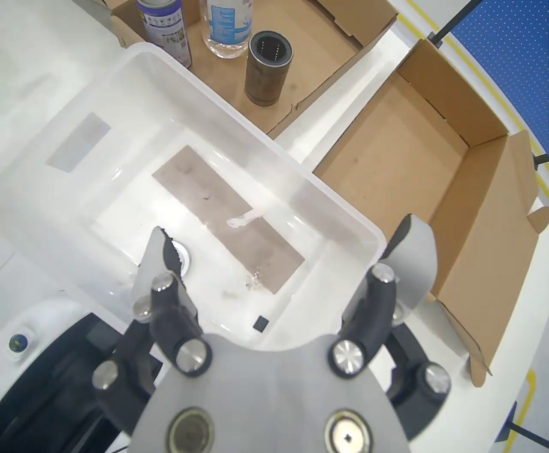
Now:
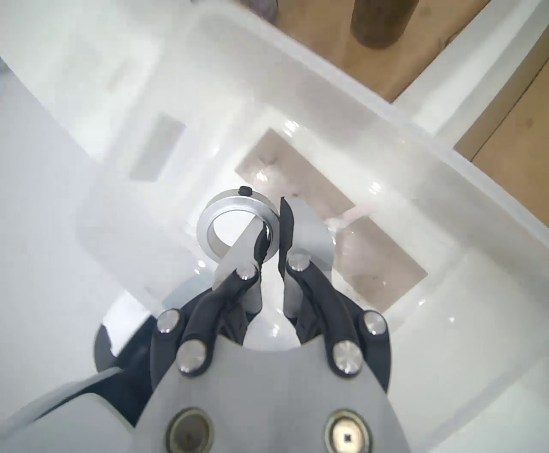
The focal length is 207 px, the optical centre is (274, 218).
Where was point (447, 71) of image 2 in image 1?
[308, 125]
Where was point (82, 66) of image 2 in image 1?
[1, 66]
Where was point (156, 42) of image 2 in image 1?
[85, 60]
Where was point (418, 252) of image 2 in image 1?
[297, 243]
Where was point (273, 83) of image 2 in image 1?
[191, 113]
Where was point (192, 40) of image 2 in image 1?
[130, 67]
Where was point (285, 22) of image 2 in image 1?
[203, 73]
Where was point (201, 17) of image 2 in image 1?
[140, 54]
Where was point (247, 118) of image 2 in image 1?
[166, 135]
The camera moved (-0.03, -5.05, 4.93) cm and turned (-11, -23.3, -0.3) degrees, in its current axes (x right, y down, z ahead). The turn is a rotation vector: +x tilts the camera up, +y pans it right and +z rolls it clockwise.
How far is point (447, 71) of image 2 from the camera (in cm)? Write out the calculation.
In image 1: (308, 125)
Lens distortion: too large to triangulate
Depth by eye: about 18.0 cm
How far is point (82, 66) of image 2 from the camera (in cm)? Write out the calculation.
In image 1: (1, 66)
Lens distortion: too large to triangulate
Depth by eye: about 24.7 cm
